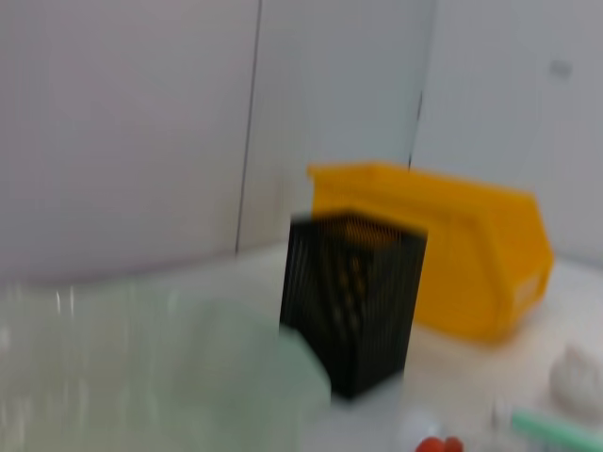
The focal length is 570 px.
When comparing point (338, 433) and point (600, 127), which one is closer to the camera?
point (338, 433)

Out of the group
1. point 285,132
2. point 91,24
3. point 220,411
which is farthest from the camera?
point 285,132

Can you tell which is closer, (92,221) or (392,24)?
(92,221)

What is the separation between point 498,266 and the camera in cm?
46.4

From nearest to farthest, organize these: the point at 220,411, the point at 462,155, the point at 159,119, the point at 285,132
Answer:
the point at 220,411, the point at 159,119, the point at 285,132, the point at 462,155

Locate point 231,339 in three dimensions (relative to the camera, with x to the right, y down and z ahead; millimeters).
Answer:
(-42, 73, 378)

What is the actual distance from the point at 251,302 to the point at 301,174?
0.240 m

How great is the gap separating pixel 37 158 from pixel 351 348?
28.5 centimetres

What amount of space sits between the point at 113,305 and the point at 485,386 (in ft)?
0.908

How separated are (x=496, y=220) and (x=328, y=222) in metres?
0.234

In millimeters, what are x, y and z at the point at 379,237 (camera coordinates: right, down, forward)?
(64, 7, 436)

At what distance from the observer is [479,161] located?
2.920ft

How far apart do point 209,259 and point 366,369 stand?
0.945ft

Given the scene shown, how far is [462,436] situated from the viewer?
1.203 ft

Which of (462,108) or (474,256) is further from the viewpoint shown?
(462,108)

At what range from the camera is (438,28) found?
892mm

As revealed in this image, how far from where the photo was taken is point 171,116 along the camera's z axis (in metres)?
0.543

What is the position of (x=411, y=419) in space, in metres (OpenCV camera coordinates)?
(0.076, 0.126, 0.379)

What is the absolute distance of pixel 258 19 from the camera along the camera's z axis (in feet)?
1.958

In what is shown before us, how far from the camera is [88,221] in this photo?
506 mm

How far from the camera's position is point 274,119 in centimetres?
65.6

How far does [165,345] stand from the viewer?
15.06 inches

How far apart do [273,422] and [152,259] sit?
0.293 metres
